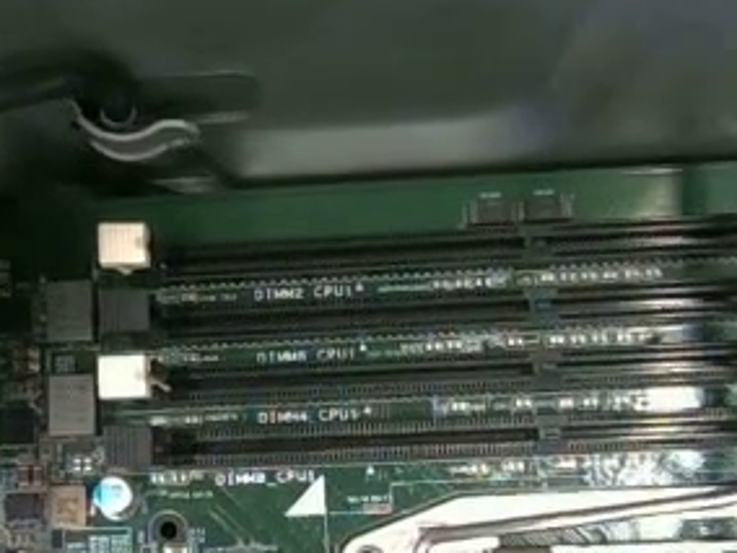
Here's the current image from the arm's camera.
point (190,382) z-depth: 0.163 m
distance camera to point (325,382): 0.168 m
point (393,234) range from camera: 0.174 m
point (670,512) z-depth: 0.168 m
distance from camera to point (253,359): 0.167 m
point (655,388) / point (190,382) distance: 0.074 m
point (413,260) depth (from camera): 0.174 m
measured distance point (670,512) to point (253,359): 0.070 m
